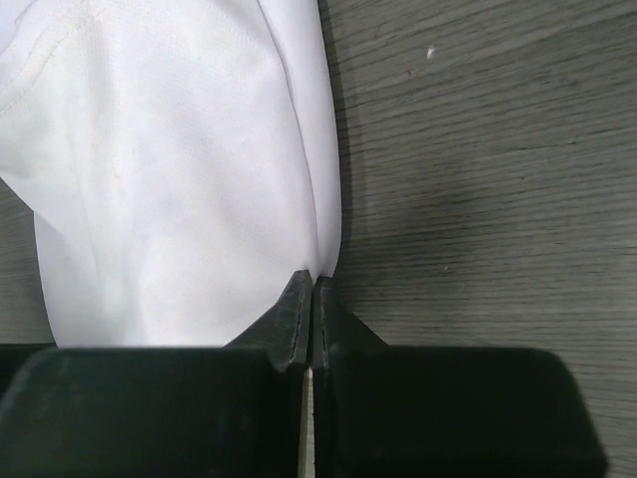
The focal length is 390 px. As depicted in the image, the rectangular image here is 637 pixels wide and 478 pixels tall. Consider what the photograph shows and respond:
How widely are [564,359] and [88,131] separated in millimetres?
224

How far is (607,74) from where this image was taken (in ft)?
0.356

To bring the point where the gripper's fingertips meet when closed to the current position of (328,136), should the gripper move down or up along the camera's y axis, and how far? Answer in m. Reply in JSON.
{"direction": "up", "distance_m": 0.055}

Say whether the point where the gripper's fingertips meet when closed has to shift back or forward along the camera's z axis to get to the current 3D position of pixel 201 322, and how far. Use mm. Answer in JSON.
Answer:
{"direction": "forward", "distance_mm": 35}

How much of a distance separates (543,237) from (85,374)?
129mm

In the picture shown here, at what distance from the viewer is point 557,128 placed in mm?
116

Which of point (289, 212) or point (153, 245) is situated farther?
point (153, 245)

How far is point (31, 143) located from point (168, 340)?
13.1 centimetres

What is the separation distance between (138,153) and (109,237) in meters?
0.049

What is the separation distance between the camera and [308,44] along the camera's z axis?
0.137 m

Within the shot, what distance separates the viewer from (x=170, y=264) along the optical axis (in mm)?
182

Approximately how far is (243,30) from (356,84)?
4.8 centimetres

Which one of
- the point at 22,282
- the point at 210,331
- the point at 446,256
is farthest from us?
the point at 22,282

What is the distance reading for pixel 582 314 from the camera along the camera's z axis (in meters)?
0.122

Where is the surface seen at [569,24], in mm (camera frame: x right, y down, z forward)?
(71, -61, 110)

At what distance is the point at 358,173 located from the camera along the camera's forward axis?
147 millimetres

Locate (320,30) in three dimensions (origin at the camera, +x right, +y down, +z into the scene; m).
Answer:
(0.000, -0.075, 0.140)

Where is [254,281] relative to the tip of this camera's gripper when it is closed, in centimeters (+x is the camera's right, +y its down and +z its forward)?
(-2.5, 0.0, 1.7)

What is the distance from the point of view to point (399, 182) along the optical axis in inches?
5.54

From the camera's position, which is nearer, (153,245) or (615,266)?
(615,266)

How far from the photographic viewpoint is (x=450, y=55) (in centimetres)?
12.5

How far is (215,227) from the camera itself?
16.9 cm

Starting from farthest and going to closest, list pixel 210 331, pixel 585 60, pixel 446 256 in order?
pixel 210 331 → pixel 446 256 → pixel 585 60

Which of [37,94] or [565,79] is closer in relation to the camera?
[565,79]

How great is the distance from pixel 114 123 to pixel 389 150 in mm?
130

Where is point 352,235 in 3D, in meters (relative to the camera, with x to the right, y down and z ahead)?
(0.013, -0.001, 0.153)

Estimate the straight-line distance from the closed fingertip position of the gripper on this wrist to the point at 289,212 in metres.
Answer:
0.030
